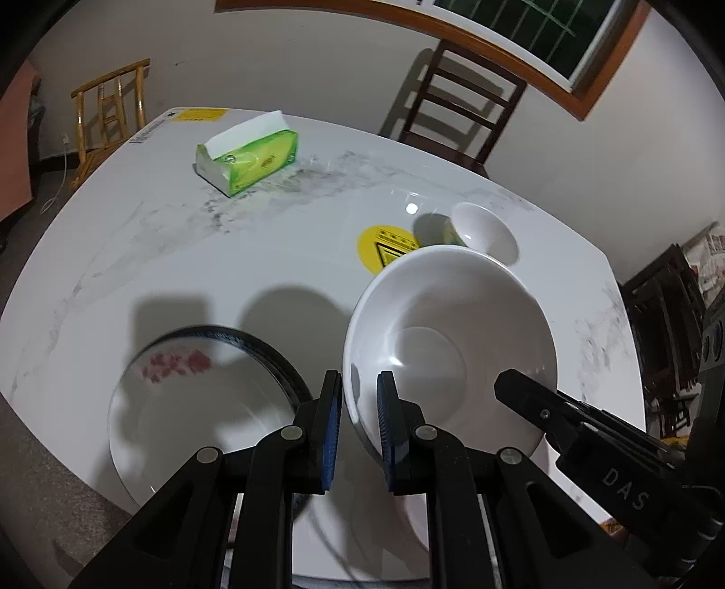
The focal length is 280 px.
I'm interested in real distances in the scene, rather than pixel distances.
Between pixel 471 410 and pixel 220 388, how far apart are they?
201mm

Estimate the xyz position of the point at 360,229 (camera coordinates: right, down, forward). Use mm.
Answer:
(-2, -104, 360)

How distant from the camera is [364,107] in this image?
89.0cm

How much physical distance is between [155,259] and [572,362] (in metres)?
0.621

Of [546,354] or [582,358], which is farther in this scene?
[582,358]

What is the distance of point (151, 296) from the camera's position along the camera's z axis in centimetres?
24.7

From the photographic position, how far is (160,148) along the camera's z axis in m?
0.360

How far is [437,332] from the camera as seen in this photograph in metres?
0.167

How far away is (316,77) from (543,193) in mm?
1153

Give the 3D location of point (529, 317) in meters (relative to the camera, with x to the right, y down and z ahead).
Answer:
(0.092, 0.005, 0.134)

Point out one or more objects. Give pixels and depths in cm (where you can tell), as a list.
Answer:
- blue-rimmed plate (268,354): 22.8 cm
- small white bowl (485,231): 37.9 cm
- flowered plate (200,408): 20.4 cm
- green tissue box (247,159): 31.1 cm
- dark wooden chair (461,111): 75.8 cm
- light wooden chair (108,109)

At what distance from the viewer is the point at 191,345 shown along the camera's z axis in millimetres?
205

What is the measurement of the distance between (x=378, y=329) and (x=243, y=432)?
15.8cm

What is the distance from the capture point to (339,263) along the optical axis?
32.6 cm

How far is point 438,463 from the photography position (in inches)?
2.53

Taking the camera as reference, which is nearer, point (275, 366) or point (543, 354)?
point (543, 354)

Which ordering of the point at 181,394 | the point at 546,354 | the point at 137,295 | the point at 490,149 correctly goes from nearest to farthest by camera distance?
1. the point at 546,354
2. the point at 181,394
3. the point at 137,295
4. the point at 490,149

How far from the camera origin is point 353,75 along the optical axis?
0.772m
